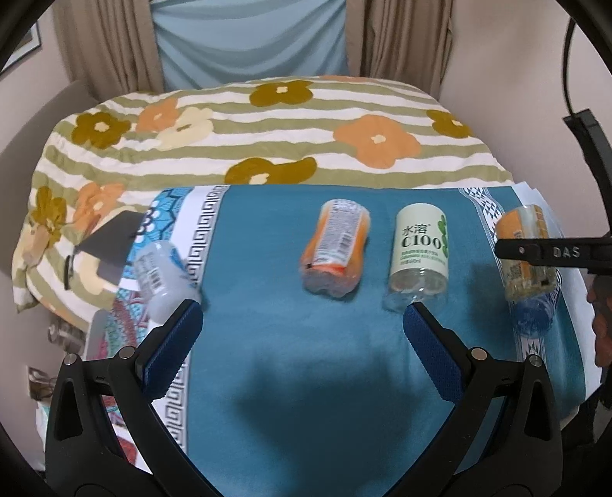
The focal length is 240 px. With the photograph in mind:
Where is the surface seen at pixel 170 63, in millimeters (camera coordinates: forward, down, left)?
(905, -1068, 795)

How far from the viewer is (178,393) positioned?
18.9 cm

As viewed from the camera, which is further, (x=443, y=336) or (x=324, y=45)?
(x=324, y=45)

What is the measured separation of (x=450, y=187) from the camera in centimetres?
53.8

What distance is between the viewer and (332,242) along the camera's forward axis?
21.2 centimetres

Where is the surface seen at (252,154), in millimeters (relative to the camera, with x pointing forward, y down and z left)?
(644, -271, 155)

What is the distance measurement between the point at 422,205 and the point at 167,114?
1.060 meters

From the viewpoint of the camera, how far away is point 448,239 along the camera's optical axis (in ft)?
0.915

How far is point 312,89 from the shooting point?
81.0cm

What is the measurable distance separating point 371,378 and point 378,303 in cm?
8.1

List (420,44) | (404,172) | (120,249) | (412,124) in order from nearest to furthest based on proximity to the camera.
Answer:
(120,249), (404,172), (412,124), (420,44)

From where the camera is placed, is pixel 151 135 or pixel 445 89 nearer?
pixel 151 135

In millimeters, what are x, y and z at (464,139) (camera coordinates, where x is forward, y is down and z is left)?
(664, -390, -584)

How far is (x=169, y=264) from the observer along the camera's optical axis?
209mm

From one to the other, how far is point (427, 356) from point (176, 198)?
36.6cm

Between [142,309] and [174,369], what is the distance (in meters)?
0.216

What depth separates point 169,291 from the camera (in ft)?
0.630

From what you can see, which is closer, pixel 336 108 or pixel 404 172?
pixel 404 172

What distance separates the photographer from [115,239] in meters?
0.424

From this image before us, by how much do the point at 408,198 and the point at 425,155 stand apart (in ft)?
1.441

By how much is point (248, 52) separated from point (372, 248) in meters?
1.353

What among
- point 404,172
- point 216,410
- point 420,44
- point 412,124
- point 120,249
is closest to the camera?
point 216,410

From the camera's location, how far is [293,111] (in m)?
0.746
